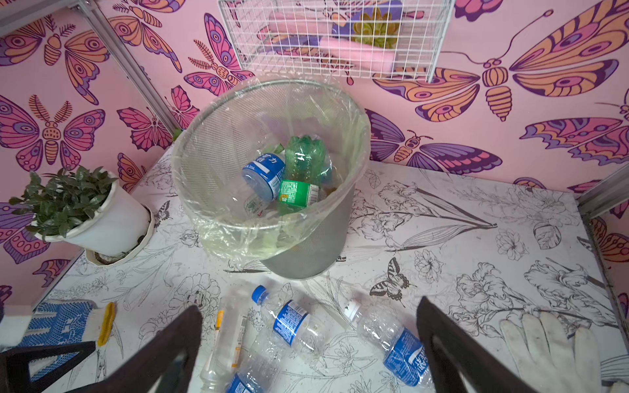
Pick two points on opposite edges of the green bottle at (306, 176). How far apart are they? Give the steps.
Real size ≈ 5.5 cm
Edges: (284, 173), (320, 178)
Size in pixels = √((320 - 284)² + (178 - 173)²) = 36 px
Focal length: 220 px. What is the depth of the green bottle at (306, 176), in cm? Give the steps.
Distance = focal length × real size / size in pixels = 220 × 5.5 / 36 = 33.6 cm
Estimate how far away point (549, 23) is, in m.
0.318
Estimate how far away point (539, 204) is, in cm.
49.1
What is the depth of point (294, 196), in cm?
30.2
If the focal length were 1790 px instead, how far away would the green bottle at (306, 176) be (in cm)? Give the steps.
Distance = focal length × real size / size in pixels = 1790 × 5.5 / 36 = 273.5 cm
